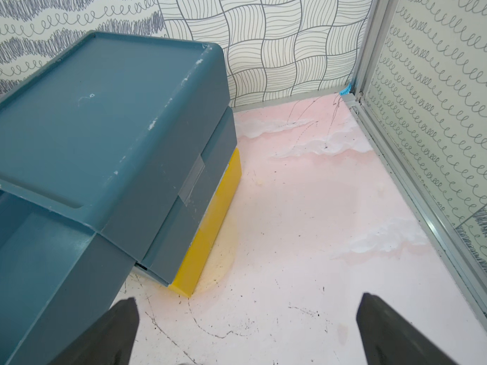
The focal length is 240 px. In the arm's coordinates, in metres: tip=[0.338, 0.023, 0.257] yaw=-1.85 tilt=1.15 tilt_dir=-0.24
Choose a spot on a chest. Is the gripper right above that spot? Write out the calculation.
Chest: at (92, 114)
Where the gripper would land: (264, 357)
Gap right in the picture ≈ -0.137 m
Gap up in the picture ≈ 0.147 m
Picture right, in the arm's axes = (cos(yaw), sin(yaw)) = (cos(-1.85), sin(-1.85)) = (-0.276, -0.961)
Picture up, in the arm's axes = (-sin(yaw), cos(yaw)) = (0.961, -0.276)
Move = gap right × picture right + gap up × picture up = -0.137 × (-0.276, -0.961) + 0.147 × (0.961, -0.276) = (0.179, 0.091) m
New position = tip + move = (0.338, 0.023) + (0.179, 0.091) = (0.517, 0.114) m
Distance to move = √(0.179² + 0.091²) = 0.201 m
Lined up (within 0.02 m)? 0.201 ≥ 0.02, so no
